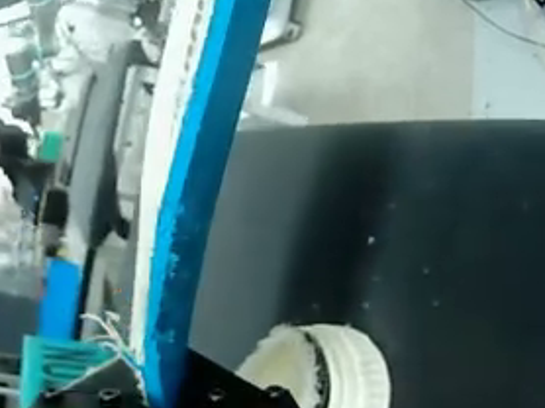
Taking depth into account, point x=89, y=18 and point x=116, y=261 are 3.75 m apart.
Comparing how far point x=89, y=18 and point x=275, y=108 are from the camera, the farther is point x=89, y=18.
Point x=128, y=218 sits 1.27 m from the camera.
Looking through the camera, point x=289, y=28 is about 1.69 m away.
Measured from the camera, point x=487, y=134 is 0.18 m away.
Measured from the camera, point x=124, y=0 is 3.52 m away.
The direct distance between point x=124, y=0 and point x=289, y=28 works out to 2.65 m.
